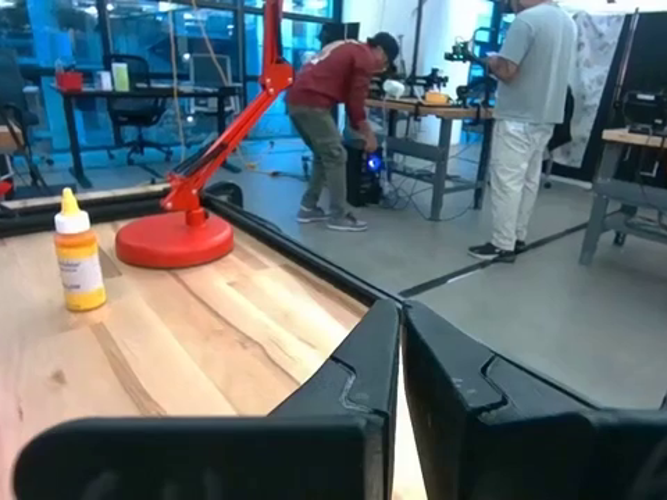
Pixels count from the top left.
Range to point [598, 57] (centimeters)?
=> 335.4 cm
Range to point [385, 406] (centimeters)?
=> 6.0 cm
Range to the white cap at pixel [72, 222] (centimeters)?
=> 44.0 cm
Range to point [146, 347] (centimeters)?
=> 41.1 cm
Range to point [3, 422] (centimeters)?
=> 32.5 cm
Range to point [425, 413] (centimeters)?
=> 8.1 cm
